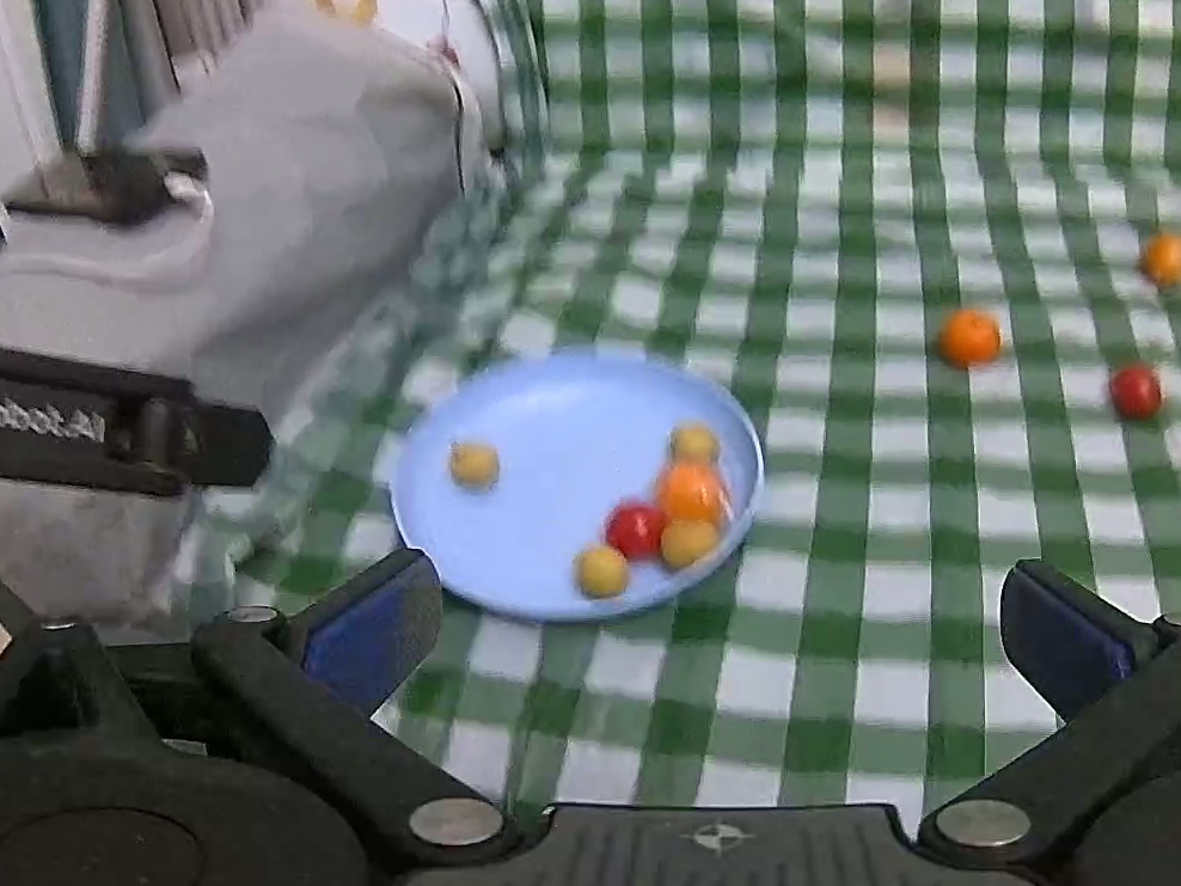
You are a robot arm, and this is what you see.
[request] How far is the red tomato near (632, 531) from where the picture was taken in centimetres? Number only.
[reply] 43.4
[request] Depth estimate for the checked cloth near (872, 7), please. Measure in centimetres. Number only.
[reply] 75.0
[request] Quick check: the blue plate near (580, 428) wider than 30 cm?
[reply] Nope
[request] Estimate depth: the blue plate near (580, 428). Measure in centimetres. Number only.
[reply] 52.3
